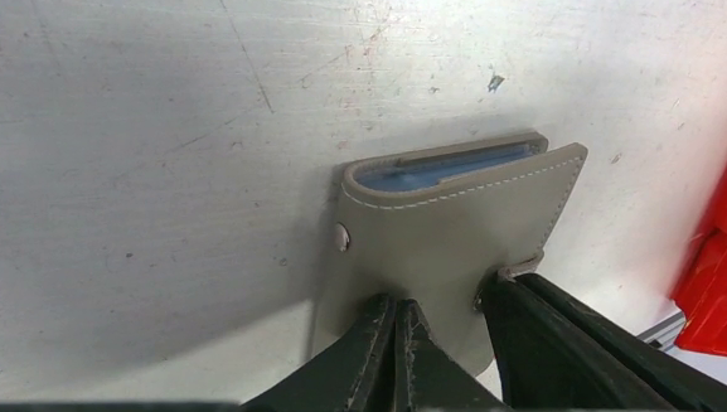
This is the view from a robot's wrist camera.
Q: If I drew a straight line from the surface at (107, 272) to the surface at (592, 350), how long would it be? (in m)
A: Somewhere around 0.11 metres.
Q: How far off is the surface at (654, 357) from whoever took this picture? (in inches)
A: Roughly 5 inches from the viewpoint.
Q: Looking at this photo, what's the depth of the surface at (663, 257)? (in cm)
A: 34 centimetres from the camera.
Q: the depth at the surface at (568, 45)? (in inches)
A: Depth: 6 inches.
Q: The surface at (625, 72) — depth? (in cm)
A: 17 centimetres.
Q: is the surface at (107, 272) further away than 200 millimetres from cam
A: No.
